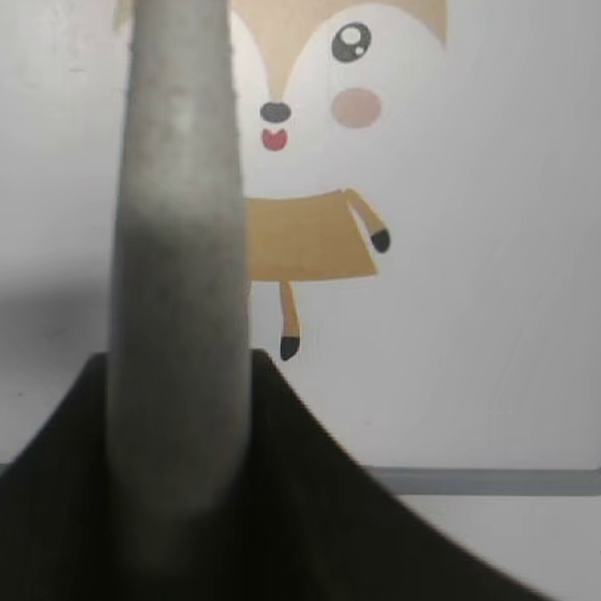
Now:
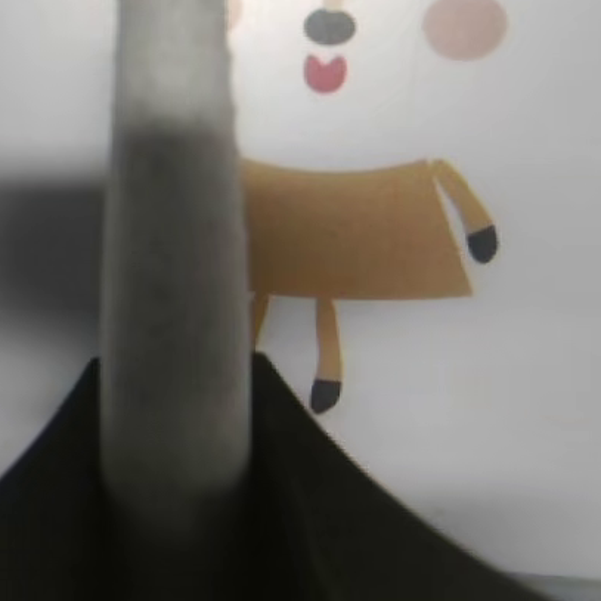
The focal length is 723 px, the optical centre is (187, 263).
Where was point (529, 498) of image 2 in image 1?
[427, 411]
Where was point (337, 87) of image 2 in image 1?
[282, 147]
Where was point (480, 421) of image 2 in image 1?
[390, 359]
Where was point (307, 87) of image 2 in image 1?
[264, 148]
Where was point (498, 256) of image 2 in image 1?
[391, 247]
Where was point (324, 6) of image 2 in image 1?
[271, 100]
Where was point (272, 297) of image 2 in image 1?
[250, 282]
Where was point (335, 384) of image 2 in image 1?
[295, 339]
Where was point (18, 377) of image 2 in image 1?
[84, 346]
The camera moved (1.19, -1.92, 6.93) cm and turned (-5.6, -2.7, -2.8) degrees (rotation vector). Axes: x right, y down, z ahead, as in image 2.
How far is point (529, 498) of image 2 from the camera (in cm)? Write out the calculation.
Same point in image 1: (427, 411)
Lens distortion: small
With the camera's turn undone = (427, 411) rotated by (5.6, 2.7, 2.8) degrees = (455, 353)
Disparity in y = 353 − 498 = -145 px
Pixels from centre = 353 − 263 = 90 px
Depth = (focal length × move down − pixels from centre × move ahead) / disparity = (723 × (-1.92) − 90 × 6.93) / (-145) = (-1388.16 − 623.7) / (-145) = -2011.86 / (-145) = 13.9 cm
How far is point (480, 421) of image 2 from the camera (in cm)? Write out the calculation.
Same point in image 1: (390, 359)
Lens distortion: small
With the camera's turn undone = (390, 359) rotated by (5.6, 2.7, 2.8) degrees = (422, 299)
Disparity in y = 299 − 421 = -122 px
Pixels from centre = 299 − 263 = 36 px
Depth = (focal length × move down − pixels from centre × move ahead) / disparity = (723 × (-1.92) − 36 × 6.93) / (-122) = (-1388.16 − 249.48) / (-122) = -1637.64 / (-122) = 13.4 cm
